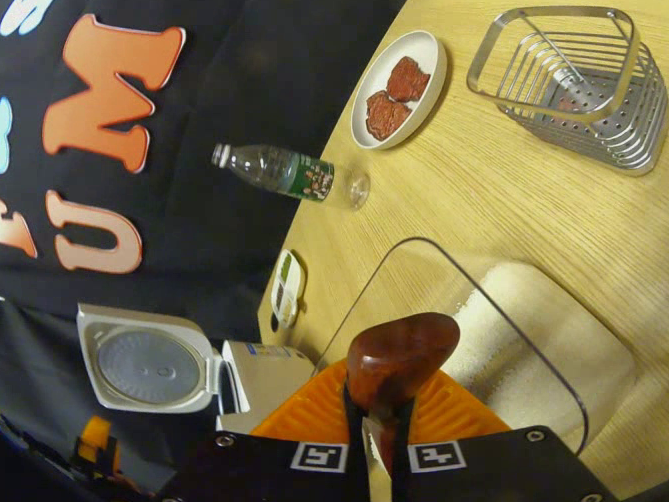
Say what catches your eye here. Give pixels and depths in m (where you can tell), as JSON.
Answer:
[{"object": "wire chopstick holder", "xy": [572, 89]}, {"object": "open cooker", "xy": [153, 369], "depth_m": 0.494}, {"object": "wooden spoon", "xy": [401, 359]}, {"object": "plastic bottle", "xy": [279, 171], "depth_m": 0.403}]

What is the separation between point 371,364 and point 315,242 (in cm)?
56.0

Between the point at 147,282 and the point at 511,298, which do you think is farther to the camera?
the point at 147,282

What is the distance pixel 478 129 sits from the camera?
283mm

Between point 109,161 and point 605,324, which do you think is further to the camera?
point 109,161

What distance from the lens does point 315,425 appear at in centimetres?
8.9

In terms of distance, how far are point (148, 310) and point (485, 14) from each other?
4.386 feet

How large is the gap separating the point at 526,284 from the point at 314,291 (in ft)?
1.45

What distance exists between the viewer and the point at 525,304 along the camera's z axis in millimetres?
216

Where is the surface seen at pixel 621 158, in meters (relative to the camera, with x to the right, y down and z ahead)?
(0.186, -0.063, 0.137)

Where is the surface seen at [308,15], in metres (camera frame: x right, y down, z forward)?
(-0.074, -0.540, 0.487)

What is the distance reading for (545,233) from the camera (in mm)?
211

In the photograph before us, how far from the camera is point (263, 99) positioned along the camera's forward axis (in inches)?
24.10

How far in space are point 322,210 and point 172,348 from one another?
0.41 meters

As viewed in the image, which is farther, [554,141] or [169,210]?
[169,210]

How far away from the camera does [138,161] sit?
24.68 inches

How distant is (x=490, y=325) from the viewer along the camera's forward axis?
0.799 ft

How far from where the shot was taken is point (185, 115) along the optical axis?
58.9 centimetres
